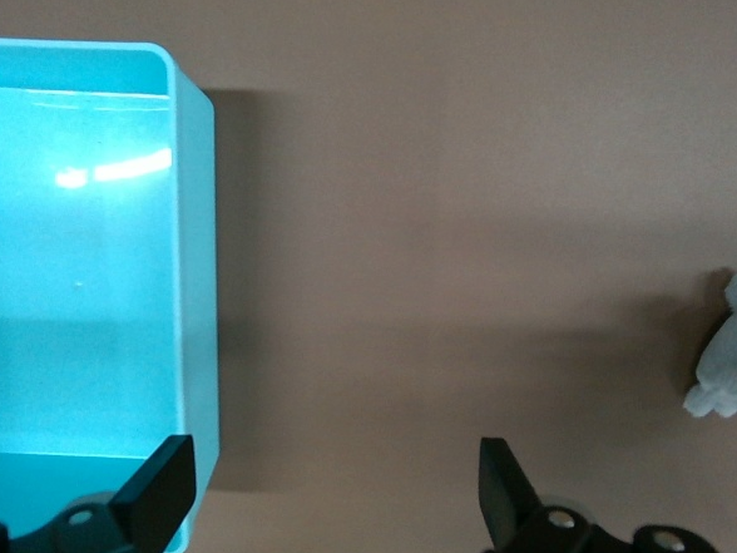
In terms of distance to the camera, which is greater: the spot at pixel (182, 290) or the spot at pixel (88, 201)?
The spot at pixel (88, 201).
Let me know the depth of the plush toy at (731, 365).
About 36.0 centimeters.
How much distance separates the camera from the spot at pixel (146, 534)?
About 12.0 centimeters.
Does the camera see the spot at pixel (431, 487) at a greater distance than the spot at pixel (560, 85)? Yes or no?
Yes.
depth of the spot at pixel (55, 144)
About 36.6 centimeters.
